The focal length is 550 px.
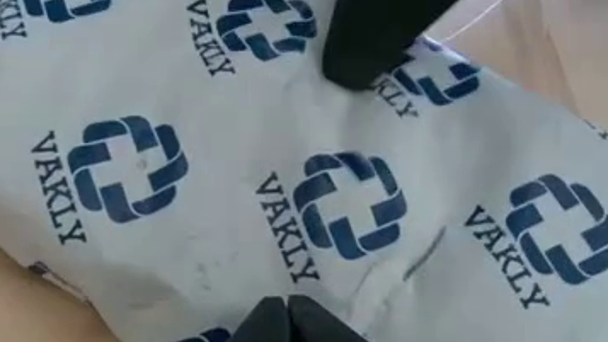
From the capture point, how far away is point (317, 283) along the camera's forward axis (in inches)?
4.82

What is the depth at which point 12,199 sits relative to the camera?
0.115m

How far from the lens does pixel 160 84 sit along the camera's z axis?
0.135 metres

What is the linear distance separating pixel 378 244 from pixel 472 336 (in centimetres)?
2.8

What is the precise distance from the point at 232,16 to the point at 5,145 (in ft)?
0.219

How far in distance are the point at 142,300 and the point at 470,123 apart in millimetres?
94

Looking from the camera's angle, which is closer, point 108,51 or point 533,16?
point 108,51

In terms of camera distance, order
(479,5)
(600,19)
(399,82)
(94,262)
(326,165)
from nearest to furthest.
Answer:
(94,262) → (326,165) → (399,82) → (479,5) → (600,19)

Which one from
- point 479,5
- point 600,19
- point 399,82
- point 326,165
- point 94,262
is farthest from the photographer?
point 600,19

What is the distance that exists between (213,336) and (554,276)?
7.9cm

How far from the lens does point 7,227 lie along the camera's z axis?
11.8 cm

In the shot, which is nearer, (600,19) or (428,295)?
(428,295)

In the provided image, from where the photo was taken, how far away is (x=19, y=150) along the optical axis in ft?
0.390

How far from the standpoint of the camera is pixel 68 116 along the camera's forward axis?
125 mm

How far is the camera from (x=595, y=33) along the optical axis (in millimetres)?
326

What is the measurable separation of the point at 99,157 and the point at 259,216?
3.9 centimetres

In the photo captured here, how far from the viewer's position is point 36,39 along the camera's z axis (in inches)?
5.11

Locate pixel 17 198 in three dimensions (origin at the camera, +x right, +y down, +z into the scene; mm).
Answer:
(-64, 6, 115)

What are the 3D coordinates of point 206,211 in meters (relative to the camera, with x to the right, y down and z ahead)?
(-0.022, 0.009, 0.124)

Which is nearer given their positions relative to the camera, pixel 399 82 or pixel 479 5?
pixel 399 82

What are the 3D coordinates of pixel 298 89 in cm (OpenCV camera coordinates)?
(-0.2, -2.0, 14.4)

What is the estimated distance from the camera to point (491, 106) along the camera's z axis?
0.155m
